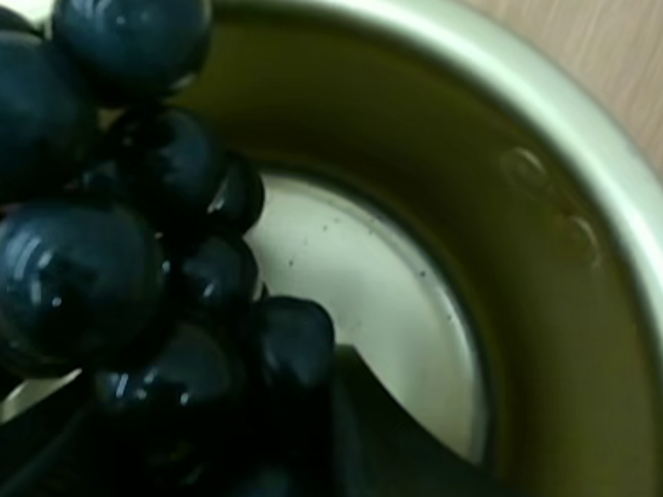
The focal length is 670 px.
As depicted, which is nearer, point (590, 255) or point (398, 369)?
point (590, 255)

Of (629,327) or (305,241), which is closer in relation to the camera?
(629,327)

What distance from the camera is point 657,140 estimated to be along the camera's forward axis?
0.608ft

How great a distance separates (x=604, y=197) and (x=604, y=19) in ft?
0.354

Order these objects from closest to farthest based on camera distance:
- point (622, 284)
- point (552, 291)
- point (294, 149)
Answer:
1. point (622, 284)
2. point (552, 291)
3. point (294, 149)

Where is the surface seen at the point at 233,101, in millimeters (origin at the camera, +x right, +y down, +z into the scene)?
(-22, -33, 145)

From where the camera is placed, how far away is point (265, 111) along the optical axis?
0.150 meters

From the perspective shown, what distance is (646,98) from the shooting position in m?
0.187

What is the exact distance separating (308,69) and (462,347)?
0.265ft

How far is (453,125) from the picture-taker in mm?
127

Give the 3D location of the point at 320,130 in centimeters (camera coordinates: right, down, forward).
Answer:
(-0.3, -2.8, 15.4)

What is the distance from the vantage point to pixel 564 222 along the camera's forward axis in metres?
0.119

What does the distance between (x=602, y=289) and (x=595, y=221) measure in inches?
0.51

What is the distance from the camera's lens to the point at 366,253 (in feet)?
0.566

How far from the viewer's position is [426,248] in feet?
0.559

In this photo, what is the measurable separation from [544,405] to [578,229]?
0.046m

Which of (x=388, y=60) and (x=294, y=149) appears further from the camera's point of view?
(x=294, y=149)

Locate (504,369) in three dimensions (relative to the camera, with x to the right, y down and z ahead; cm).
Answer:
(4.1, 2.8, 16.1)

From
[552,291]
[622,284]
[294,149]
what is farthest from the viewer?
[294,149]

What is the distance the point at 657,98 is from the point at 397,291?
9.4 cm

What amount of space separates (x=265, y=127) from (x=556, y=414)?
0.293 feet

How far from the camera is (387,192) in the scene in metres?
0.167

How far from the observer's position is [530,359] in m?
0.148
